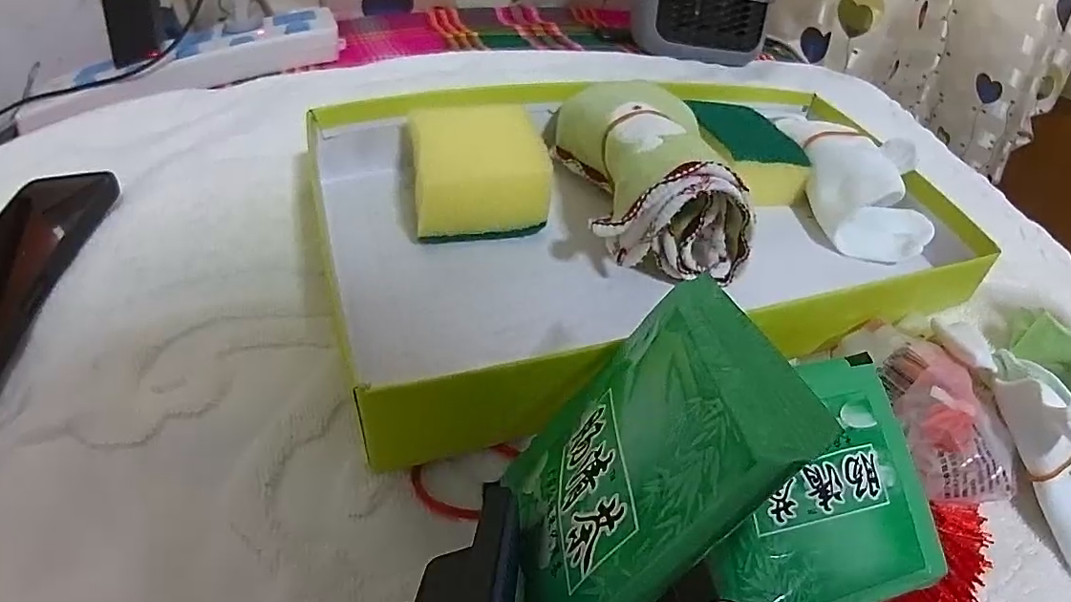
Which way should the dark green tissue pack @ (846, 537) slide to reach the farther side edge of the photo, left or right? Left
In 'the yellow sponge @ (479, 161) is ___ the camera than the dark green tissue pack', which phrase, closer to or farther from, would make the sentence wrong? Closer to
In image coordinates where x increases rightward, what sign, positive or negative, does the horizontal displacement from the yellow sponge to the dark green tissue pack have? Positive
Suppose the image is rotated 180 degrees. Which of the dark green tissue pack or the yellow sponge would end up nearer the top edge? The dark green tissue pack
If this photo were converted to a disparity image with closer points shown lighter, which would be darker, the dark green tissue pack or the yellow sponge? The yellow sponge
Sliding a ruler held flat across the picture from its top edge downward, which of the yellow sponge or the dark green tissue pack does the ruler reach first? The yellow sponge
